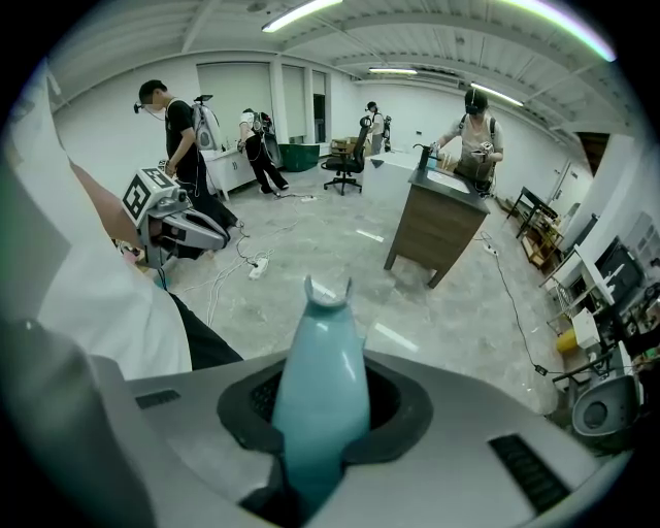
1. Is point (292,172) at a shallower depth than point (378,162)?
Nope
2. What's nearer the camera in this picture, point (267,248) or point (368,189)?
Point (267,248)
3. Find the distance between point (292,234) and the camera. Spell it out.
Five feet
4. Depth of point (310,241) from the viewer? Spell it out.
Five feet
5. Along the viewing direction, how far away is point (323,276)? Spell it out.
Four feet
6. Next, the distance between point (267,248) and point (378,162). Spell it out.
Six feet
